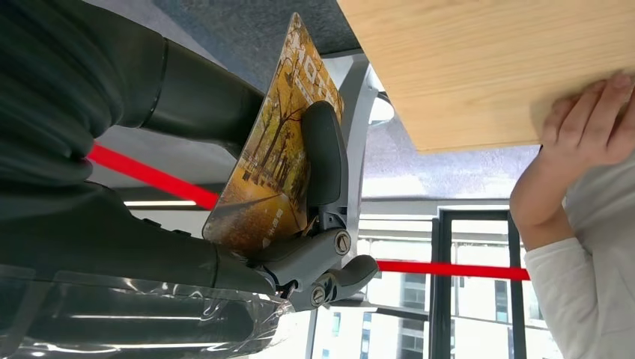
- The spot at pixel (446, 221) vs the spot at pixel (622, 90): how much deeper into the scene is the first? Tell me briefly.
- 3.32 m more distance.
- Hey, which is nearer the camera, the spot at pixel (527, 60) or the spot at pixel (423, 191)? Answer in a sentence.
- The closer one is the spot at pixel (527, 60).
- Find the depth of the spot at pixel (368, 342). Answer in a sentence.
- It's roughly 3.61 m from the lens.
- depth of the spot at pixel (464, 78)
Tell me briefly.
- Approximately 0.36 m.
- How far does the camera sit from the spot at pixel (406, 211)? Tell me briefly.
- Depth: 3.62 m.
